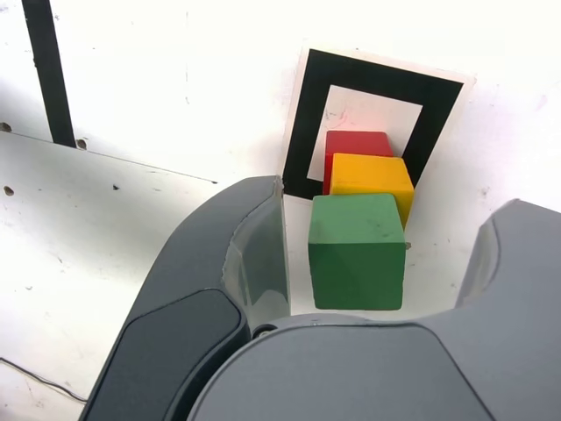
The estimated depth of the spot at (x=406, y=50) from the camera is twenty centimetres.
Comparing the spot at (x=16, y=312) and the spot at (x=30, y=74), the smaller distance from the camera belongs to the spot at (x=30, y=74).
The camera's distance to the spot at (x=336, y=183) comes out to seventeen centimetres.
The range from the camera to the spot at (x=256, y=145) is twenty-five centimetres.
